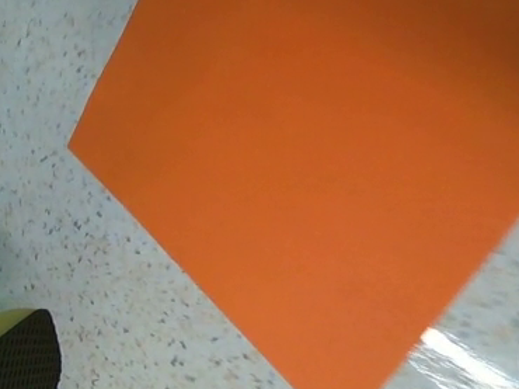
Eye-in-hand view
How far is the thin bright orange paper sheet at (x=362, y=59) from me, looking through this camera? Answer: 20.5 cm
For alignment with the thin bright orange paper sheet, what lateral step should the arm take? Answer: 2.8 cm right
